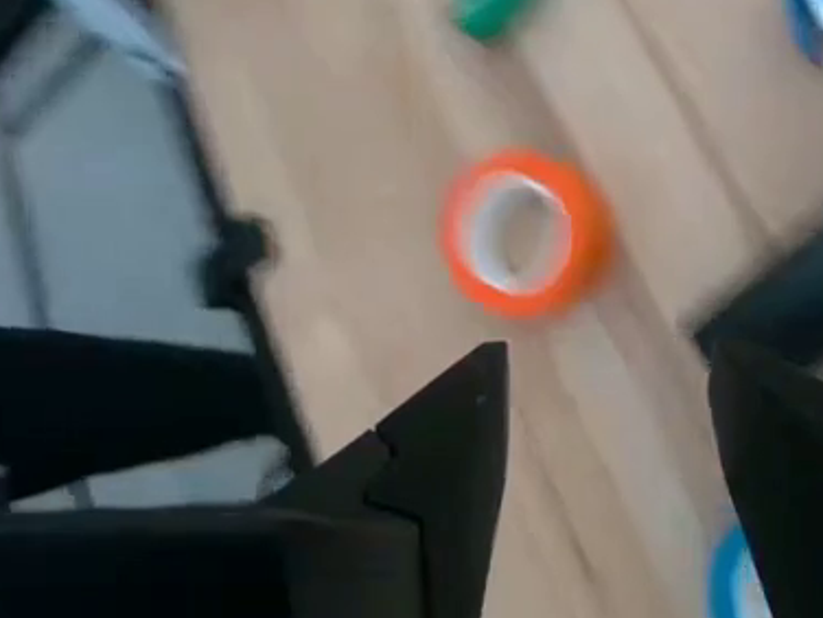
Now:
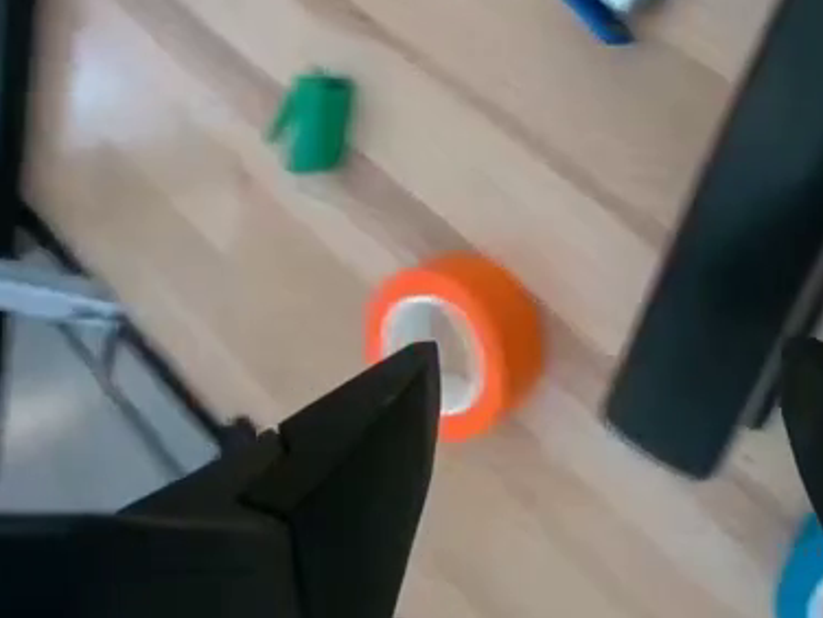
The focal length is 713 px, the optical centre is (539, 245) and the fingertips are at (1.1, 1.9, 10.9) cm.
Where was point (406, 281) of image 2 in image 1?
[522, 163]
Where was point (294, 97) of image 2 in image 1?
out of view
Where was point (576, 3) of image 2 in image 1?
[793, 11]
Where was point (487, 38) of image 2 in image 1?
[692, 5]
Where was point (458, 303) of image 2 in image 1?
[561, 202]
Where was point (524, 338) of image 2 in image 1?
[596, 260]
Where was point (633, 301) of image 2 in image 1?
[706, 281]
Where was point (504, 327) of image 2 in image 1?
[588, 241]
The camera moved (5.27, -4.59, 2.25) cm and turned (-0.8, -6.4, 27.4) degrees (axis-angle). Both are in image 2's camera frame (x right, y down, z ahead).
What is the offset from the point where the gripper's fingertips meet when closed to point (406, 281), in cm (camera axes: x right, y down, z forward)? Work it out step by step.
In image 1: (522, 163)
Lens distortion: small
Without the rotation = (522, 163) rotated by (0.8, 6.4, -27.4) degrees = (560, 152)
Parallax in x = 560 − 406 = 154 px
Pixels from centre = 560 − 539 = 21 px
Depth = (focal length × move right − pixels from centre × move ahead) / parallax = (713 × 5.27 − 21 × 2.25) / 154 = (3757.51 − 47.25) / 154 = 3710.26 / 154 = 24.1 cm
Right of the camera = (x − centre x) × depth / focal length = (406 − 539) × 24.1 / 713 = -4.5 cm
Down from the camera = (y − centre y) × depth / focal length = (281 − 245) × 24.1 / 713 = 1.2 cm
From the fingertips = (right, down, depth) − fingertips = (-4.5, 1.2, 24.1) − (1.1, 1.9, 10.9) = (-5.6, -0.7, 13.2) cm
Between the fingers? no
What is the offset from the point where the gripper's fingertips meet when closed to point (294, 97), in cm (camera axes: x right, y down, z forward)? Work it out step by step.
In image 1: out of view, so can't triangulate
Depth ≈ 25.8 cm
Right of the camera = (x − centre x) × depth / focal length = (294 − 539) × 25.8 / 713 = -8.9 cm
Down from the camera = (y − centre y) × depth / focal length = (97 − 245) × 25.8 / 713 = -5.4 cm
From the fingertips = (right, down, depth) − fingertips = (-8.9, -5.4, 25.8) − (1.1, 1.9, 10.9) = (-10.0, -7.3, 14.9) cm
Between the fingers? no
